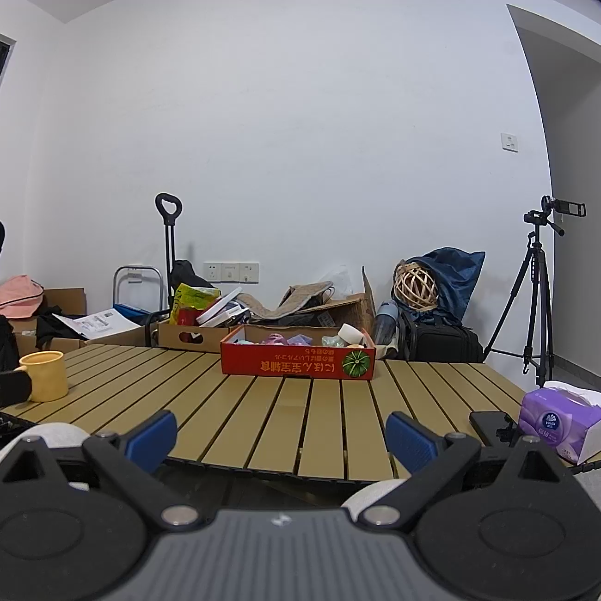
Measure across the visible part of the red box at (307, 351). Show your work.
Physical size ≈ 31.8 cm
Endpoints: (220, 348), (375, 355)
Size in the image = sqrt((375 - 220)^2 + (355 - 348)^2) = 155 px
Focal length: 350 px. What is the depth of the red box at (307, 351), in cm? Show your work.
Distance = focal length * physical size / size in the image = 350 * 31.8 / 155 = 71.8 cm
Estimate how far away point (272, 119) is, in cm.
131.7
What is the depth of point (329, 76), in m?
1.23
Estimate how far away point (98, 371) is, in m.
0.71
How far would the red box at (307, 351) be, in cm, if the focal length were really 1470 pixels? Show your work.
Distance = focal length * physical size / size in the image = 1470 * 31.8 / 155 = 301.6 cm
